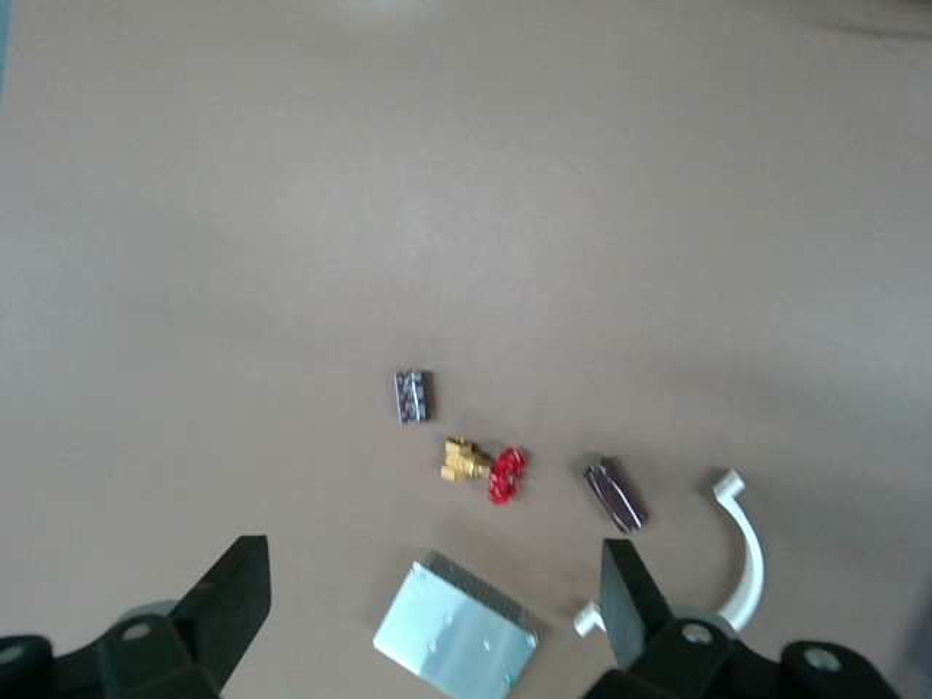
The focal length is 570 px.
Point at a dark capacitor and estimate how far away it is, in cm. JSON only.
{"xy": [615, 492], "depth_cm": 48.5}
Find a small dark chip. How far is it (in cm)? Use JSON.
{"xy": [411, 396], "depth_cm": 51.5}
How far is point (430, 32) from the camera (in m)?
0.506
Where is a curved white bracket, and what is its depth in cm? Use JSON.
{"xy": [747, 562], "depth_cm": 47.7}
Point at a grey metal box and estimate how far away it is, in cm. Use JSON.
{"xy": [453, 628], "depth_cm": 51.3}
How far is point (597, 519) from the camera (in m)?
0.513
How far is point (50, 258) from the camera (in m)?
0.623
